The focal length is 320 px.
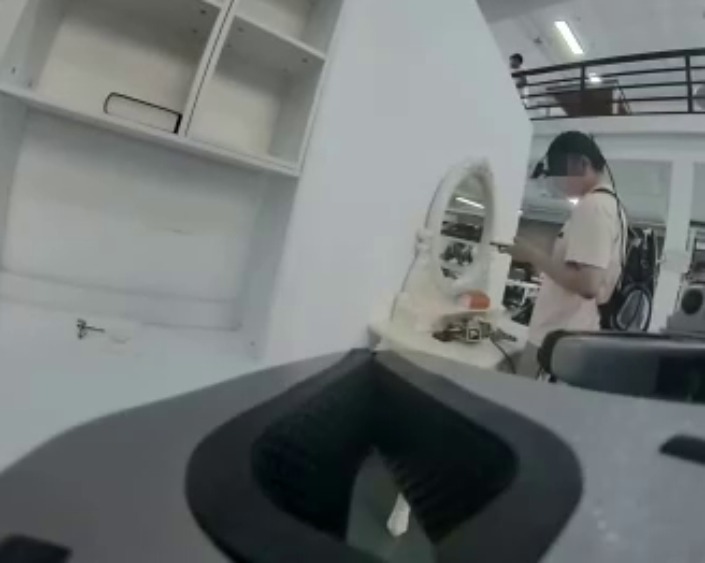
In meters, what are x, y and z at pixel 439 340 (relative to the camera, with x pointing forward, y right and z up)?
(1.366, 0.361, -0.256)

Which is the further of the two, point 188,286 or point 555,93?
point 555,93

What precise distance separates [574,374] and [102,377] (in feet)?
2.719

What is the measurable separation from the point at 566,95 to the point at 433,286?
3.410m

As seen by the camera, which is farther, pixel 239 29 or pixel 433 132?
pixel 433 132

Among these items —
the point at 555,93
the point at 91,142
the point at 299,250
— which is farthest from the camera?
the point at 555,93

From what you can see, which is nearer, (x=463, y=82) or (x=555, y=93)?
(x=463, y=82)

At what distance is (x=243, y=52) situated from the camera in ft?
2.446

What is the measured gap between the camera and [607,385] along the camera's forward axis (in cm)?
14.9

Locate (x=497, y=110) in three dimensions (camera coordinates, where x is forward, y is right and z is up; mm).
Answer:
(1581, 843, 956)

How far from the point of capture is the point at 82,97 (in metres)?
0.614

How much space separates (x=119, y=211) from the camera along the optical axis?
2.577ft

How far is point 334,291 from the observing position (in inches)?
49.01

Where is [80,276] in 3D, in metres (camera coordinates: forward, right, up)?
(0.782, -0.756, -0.023)

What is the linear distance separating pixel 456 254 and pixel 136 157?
1.439m

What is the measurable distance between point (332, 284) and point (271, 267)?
382 mm

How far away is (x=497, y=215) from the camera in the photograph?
1.741 meters

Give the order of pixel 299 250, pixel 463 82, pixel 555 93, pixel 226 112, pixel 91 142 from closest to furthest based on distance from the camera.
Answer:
pixel 91 142 → pixel 226 112 → pixel 299 250 → pixel 463 82 → pixel 555 93

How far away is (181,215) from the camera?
889 millimetres

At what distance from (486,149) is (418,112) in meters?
0.592

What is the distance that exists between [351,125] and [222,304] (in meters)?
0.759

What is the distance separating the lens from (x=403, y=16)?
1033mm

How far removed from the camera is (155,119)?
1.863ft
